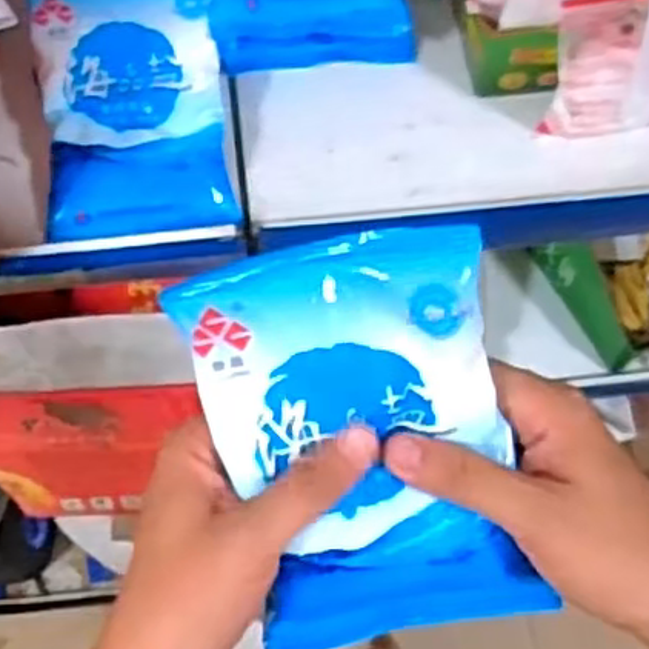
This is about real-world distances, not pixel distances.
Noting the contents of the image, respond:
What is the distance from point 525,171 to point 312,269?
272mm

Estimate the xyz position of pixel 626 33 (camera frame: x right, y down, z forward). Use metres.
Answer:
(0.158, -0.153, 0.514)

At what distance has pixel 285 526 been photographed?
35.2 centimetres

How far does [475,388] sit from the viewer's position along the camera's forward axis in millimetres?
358

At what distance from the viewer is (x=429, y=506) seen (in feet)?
1.218

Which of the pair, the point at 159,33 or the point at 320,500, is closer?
the point at 320,500

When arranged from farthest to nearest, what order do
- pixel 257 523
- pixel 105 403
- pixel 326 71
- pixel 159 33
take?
pixel 105 403
pixel 326 71
pixel 159 33
pixel 257 523

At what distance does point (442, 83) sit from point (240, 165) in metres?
0.136

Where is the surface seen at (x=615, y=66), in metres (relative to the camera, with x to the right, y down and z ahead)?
(0.158, -0.140, 0.532)

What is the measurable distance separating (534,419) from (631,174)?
26.5 cm

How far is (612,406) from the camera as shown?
42.54 inches

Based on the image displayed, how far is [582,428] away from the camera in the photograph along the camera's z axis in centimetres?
36.5

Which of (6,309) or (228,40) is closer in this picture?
(228,40)

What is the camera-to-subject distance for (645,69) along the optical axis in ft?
1.748

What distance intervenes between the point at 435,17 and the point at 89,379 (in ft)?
1.091

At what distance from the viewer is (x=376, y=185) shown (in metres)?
0.576

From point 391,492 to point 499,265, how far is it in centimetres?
61.2

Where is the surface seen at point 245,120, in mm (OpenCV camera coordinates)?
(-50, -128, 601)

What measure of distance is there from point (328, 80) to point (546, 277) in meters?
0.417

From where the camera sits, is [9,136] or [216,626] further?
[9,136]

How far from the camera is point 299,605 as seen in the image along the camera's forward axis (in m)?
0.387

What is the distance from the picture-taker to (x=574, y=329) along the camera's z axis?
37.36 inches

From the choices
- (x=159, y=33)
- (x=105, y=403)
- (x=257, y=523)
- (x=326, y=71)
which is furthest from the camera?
(x=105, y=403)
